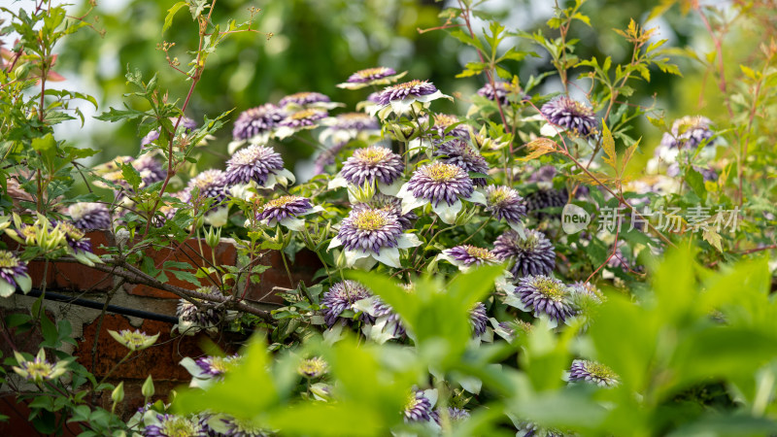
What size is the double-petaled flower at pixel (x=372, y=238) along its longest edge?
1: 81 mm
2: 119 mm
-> 1
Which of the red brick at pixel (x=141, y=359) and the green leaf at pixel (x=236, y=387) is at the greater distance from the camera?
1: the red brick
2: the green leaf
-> 1
